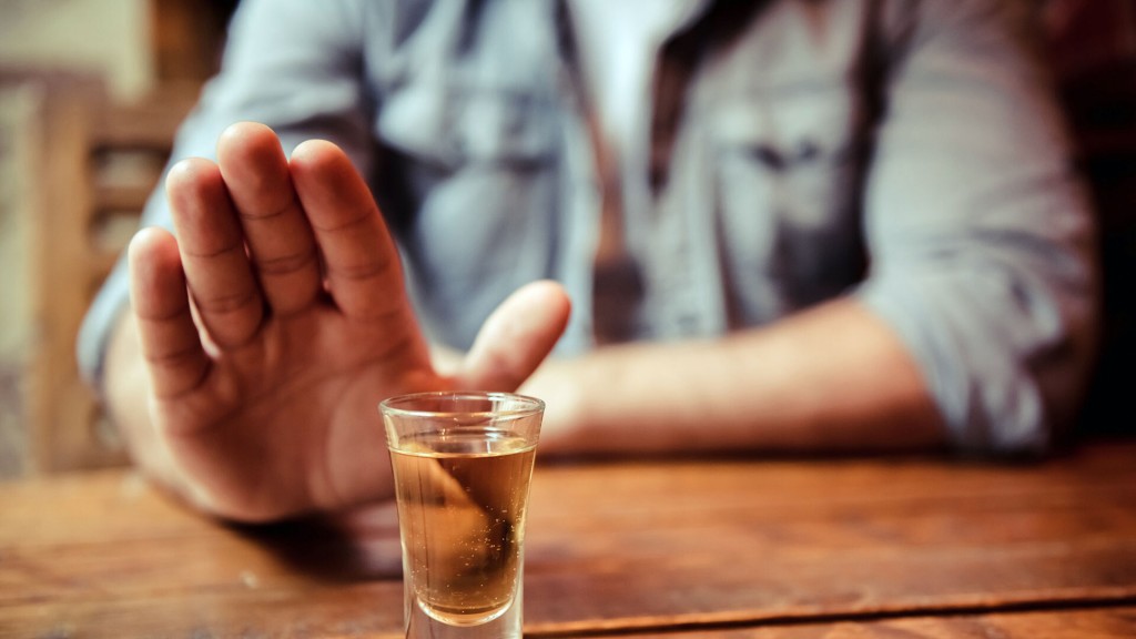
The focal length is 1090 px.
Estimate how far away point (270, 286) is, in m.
0.36
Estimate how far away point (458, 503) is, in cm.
30.9
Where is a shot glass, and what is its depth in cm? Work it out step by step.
Pixel: (462, 508)
Edge pixels: (462, 393), (464, 638)
Size in pixels = √((464 − 462)² + (638 − 393)²) = 245 px
Actual size ≈ 7.0 cm
Distance = focal length × actual size ÷ size in pixels = 1090 × 7.0 ÷ 245 = 31.1 cm
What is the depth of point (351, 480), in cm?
39.7
